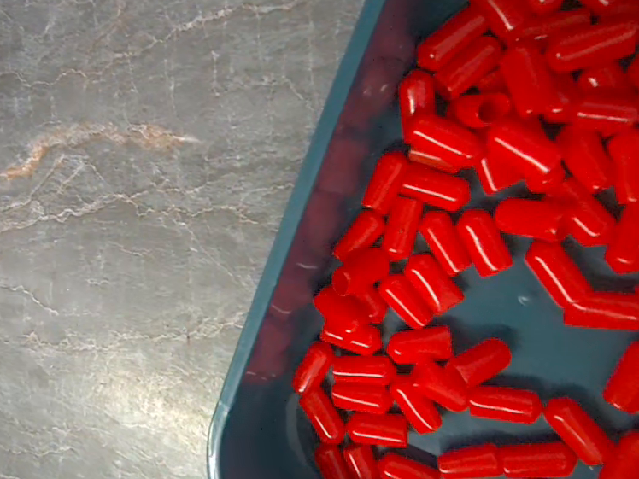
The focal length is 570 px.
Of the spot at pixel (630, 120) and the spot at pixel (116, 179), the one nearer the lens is the spot at pixel (630, 120).
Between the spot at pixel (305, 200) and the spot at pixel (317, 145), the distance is 0.016 m.
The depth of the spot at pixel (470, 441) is 0.254 m.
